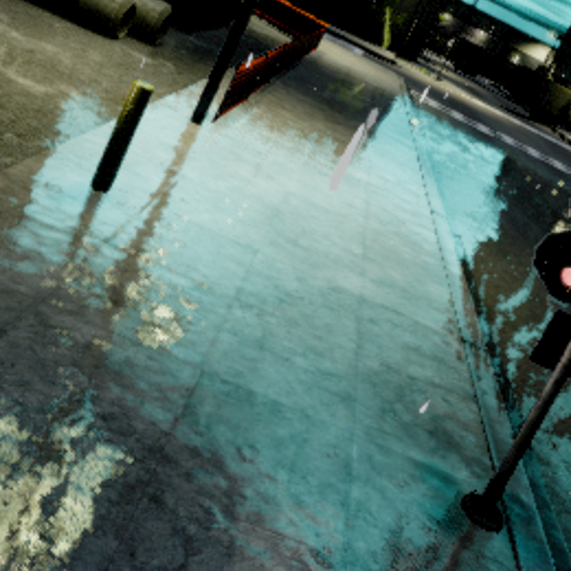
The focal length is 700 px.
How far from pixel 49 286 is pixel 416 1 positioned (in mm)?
48334

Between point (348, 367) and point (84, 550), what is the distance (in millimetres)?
2997

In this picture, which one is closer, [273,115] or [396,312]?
[396,312]

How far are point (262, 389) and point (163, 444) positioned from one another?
3.55 feet

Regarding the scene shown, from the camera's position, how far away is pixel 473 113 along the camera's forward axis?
123 ft

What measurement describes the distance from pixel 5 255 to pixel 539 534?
4.55 meters

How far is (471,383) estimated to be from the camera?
7.26m

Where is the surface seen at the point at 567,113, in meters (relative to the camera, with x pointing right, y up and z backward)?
(25.10, 15.09, -57.98)

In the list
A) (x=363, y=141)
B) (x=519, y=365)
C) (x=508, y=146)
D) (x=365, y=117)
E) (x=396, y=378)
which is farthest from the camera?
(x=508, y=146)

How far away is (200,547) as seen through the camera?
428 cm

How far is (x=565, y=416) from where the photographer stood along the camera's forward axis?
321 inches

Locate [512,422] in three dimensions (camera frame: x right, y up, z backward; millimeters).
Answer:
(2347, -1364, -7333)

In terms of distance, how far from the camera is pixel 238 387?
565cm

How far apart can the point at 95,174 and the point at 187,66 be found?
8.59 metres

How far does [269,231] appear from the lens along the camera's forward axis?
8.57 meters

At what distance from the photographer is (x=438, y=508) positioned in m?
5.34

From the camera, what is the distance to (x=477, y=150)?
2457cm

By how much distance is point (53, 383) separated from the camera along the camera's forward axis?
493 centimetres

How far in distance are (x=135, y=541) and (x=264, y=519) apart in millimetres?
796

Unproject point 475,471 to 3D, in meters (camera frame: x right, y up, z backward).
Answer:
(1.57, -1.45, -5.93)

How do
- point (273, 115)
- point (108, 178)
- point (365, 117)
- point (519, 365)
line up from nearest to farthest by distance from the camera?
1. point (108, 178)
2. point (519, 365)
3. point (273, 115)
4. point (365, 117)

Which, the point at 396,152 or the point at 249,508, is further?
the point at 396,152
